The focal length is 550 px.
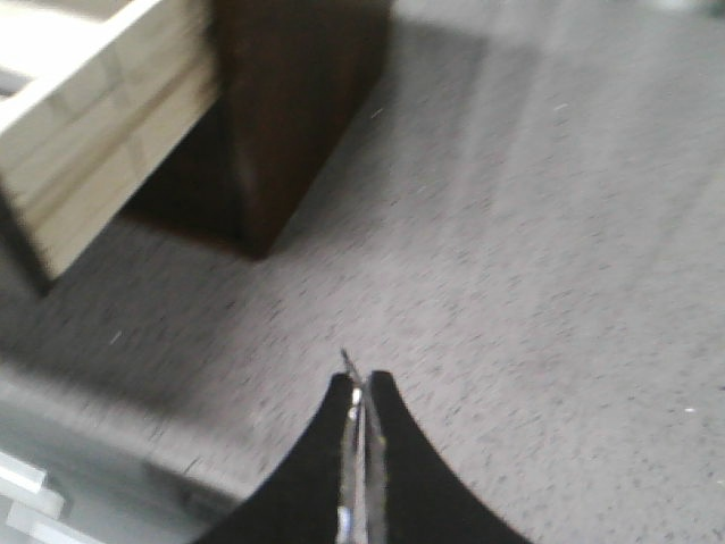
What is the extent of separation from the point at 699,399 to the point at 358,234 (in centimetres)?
22.0

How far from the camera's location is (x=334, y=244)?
368mm

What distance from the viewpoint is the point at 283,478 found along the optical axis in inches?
3.04

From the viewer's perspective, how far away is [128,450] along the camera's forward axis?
28.2 cm

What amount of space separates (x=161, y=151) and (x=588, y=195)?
30.7 centimetres

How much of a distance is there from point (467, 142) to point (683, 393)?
0.24m

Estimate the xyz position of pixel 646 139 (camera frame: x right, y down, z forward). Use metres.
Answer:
(0.236, -0.111, 0.463)

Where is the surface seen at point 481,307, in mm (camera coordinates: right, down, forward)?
(73, 22, 342)

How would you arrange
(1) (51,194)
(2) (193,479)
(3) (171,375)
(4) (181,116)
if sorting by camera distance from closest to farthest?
(1) (51,194) < (4) (181,116) < (2) (193,479) < (3) (171,375)

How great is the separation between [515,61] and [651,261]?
258 mm

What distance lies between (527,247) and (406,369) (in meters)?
0.13

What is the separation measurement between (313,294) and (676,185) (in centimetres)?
29.4

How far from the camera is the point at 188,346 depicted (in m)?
0.31

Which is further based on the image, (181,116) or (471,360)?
(471,360)

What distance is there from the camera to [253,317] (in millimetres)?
328

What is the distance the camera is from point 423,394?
0.990ft

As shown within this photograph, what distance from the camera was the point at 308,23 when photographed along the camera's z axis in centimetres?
30.6

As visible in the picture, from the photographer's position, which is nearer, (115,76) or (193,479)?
(115,76)

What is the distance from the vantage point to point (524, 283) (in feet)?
1.17

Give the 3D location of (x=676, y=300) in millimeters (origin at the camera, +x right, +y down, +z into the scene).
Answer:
(196, 18, 349)

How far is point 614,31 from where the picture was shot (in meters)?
0.58

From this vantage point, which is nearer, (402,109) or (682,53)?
(402,109)

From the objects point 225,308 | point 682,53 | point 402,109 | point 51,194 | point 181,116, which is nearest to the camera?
point 51,194
